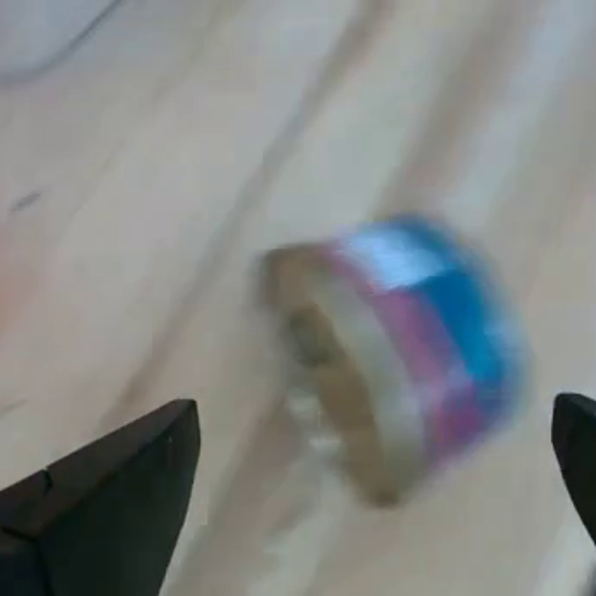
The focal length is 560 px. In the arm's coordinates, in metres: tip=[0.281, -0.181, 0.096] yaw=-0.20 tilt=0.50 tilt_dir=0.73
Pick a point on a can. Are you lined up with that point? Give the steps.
Can: at (405, 370)
Where the gripper would land: (266, 384)
Gap right in the image ≈ 0.017 m
Gap up in the image ≈ 0.007 m
Image right, in the arm's axes = (cos(yaw), sin(yaw)) = (cos(-0.20), sin(-0.20)) = (0.980, -0.199)
Image up, in the arm's axes = (-sin(yaw), cos(yaw)) = (0.199, 0.980)
Move = gap right × image right + gap up × image up = 0.017 × (0.980, -0.199) + 0.007 × (0.199, 0.980) = (0.018, 0.003) m
Goal = tip + move = (0.281, -0.181) + (0.018, 0.003) = (0.299, -0.178) m
Distance to move = √(0.018² + 0.003²) = 0.018 m
Lined up (within 0.02 m)? 0.018 < 0.02, so yes
